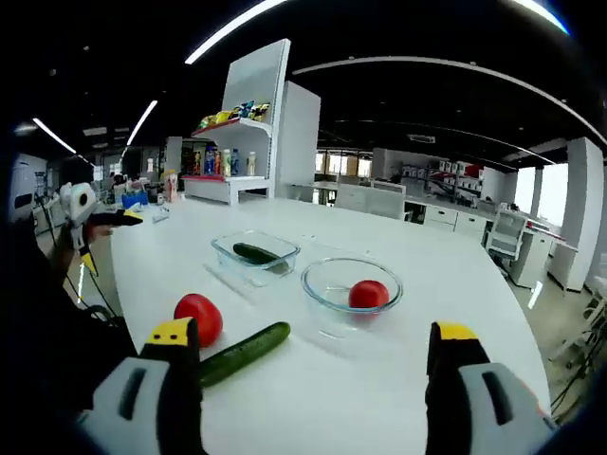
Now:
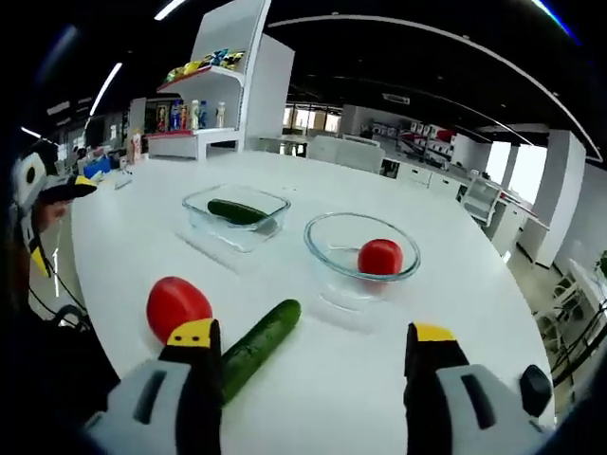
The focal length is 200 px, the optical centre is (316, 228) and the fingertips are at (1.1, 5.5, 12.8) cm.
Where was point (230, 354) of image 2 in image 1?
[227, 350]
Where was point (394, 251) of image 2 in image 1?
[378, 290]
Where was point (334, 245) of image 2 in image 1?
[332, 286]
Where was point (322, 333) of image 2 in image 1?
[306, 351]
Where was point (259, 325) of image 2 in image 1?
[254, 336]
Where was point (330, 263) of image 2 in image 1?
[318, 298]
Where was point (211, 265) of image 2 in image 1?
[231, 295]
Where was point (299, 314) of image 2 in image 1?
[288, 333]
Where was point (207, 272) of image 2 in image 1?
[227, 299]
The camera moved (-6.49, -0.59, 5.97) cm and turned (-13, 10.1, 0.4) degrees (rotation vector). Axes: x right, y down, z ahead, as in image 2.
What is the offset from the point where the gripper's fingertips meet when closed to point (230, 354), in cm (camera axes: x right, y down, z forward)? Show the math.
Same point in image 1: (227, 350)
Lens distortion: too large to triangulate
Depth by eye ≈ 13.5 cm
Right of the camera ≈ -7.4 cm
Down from the camera ≈ 10.8 cm
From the fingertips = (right, down, depth) - fingertips = (-7.4, 10.8, 13.5) - (1.1, 5.5, 12.8) = (-8.5, 5.3, 0.7) cm
Would the fingertips close on that exact spot? no
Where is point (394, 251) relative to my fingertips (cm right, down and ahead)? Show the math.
Same point in image 1: (378, 290)
Lens distortion: small
Corrected for the turn = (378, 290) rotated by (13, -10.1, -0.4) degrees = (339, 241)
Parallax in x = 339 - 394 = -55 px
Pixels from centre = 339 - 316 = 23 px
Depth = (focal length · move right - pixels from centre · move ahead) / parallax = (200 · (-6.49) - 23 · 5.97) / (-55) = (-1298 - 137.31) / (-55) = -1435.31 / (-55) = 26.1 cm
Right of the camera ≈ 10.7 cm
Down from the camera ≈ 3.3 cm
From the fingertips = (right, down, depth) - fingertips = (10.7, 3.3, 26.1) - (1.1, 5.5, 12.8) = (9.6, -2.2, 13.3) cm
Would the fingertips close on that exact spot? no
